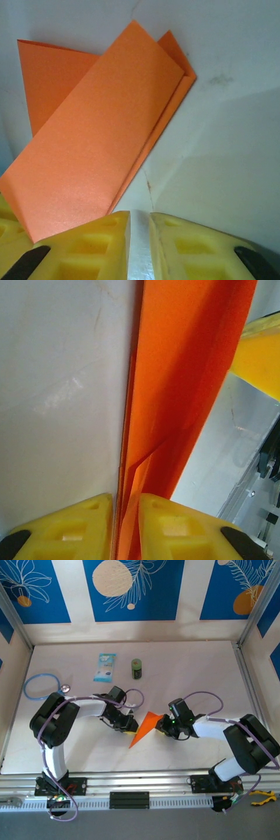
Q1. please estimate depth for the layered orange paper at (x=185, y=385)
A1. 102 mm

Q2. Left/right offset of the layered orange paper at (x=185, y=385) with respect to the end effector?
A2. Right by 27 mm

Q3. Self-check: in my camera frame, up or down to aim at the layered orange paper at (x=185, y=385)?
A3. Up

